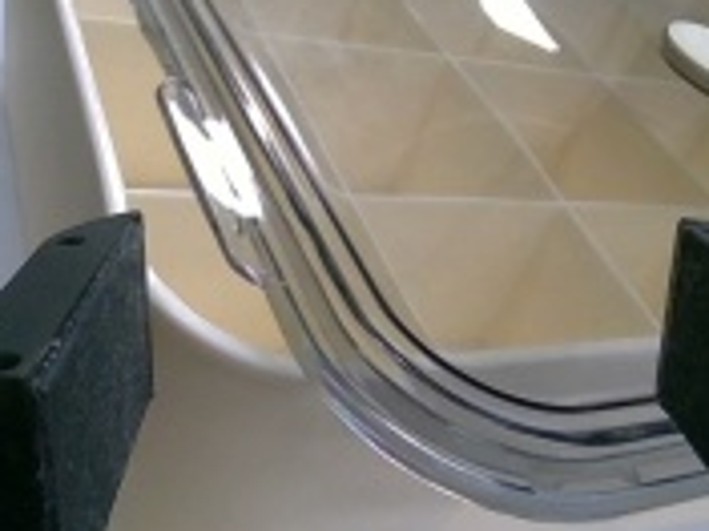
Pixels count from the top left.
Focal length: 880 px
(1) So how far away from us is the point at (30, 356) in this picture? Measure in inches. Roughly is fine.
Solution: ~3in
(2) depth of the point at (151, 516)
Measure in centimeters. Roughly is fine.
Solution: ~13cm
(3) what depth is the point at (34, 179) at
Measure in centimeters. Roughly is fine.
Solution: ~19cm
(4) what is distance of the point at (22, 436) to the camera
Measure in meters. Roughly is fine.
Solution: ~0.07m
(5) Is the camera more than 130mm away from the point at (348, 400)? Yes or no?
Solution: No
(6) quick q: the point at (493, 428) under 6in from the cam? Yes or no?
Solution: Yes
